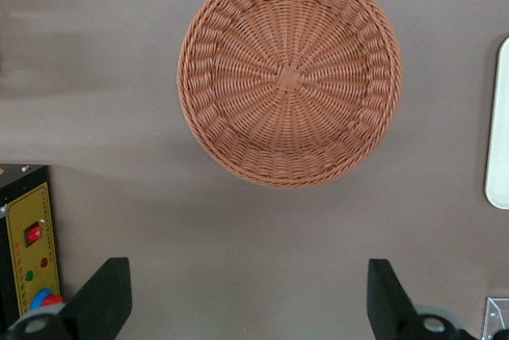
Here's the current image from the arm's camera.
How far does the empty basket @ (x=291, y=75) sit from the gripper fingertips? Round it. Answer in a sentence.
Distance from the claw tips to the empty basket @ (x=291, y=75) is estimated at 43 cm.
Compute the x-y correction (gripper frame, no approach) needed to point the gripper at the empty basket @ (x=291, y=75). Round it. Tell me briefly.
You'd move 3 cm right and 7 cm up.
